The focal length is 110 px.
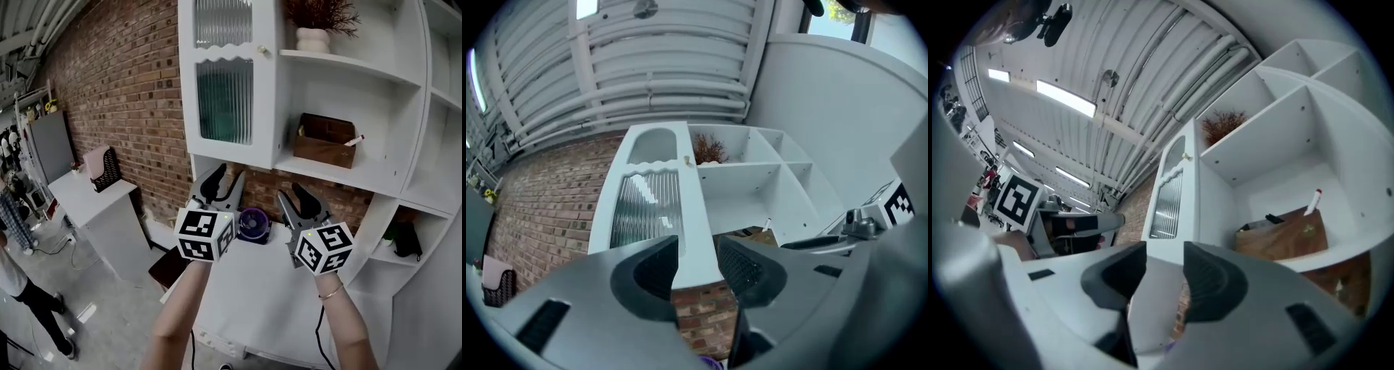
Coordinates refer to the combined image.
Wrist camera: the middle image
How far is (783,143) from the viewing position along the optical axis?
0.68 m

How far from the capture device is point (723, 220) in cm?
52.9

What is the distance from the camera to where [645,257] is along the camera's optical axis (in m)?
0.06

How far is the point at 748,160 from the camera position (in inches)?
27.10

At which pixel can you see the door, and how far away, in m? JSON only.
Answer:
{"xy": [653, 207], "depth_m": 0.279}

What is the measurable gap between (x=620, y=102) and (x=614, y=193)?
1.09 metres

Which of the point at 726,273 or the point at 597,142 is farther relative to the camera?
the point at 597,142

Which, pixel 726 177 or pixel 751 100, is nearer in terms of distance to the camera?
pixel 726 177

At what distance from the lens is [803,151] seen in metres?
0.54

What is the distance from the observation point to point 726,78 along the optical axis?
3.533 feet

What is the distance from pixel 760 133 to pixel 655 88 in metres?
0.96

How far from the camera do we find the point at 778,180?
1.528ft

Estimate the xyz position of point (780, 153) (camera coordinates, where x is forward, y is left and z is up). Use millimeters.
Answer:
(714, -612, 226)

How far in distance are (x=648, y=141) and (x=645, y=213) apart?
33.0 centimetres

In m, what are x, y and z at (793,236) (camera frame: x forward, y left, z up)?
(0.383, -0.408, -0.224)

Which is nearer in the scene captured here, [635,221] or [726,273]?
[726,273]

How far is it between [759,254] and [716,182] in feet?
1.38

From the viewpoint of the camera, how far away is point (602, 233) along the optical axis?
0.22 meters
